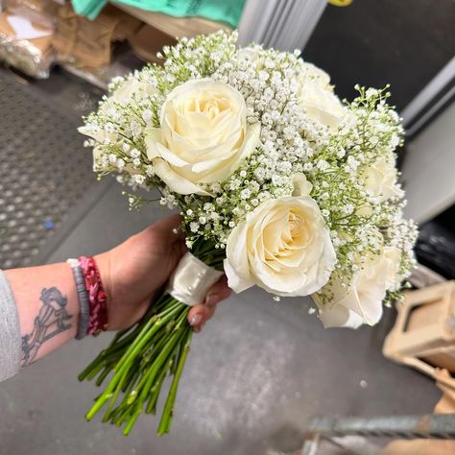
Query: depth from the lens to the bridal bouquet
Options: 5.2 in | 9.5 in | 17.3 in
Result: 17.3 in
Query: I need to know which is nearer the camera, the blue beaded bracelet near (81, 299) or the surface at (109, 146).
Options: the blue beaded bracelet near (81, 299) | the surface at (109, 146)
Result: the surface at (109, 146)
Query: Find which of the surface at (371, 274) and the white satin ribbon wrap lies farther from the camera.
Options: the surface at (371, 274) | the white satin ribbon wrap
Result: the white satin ribbon wrap
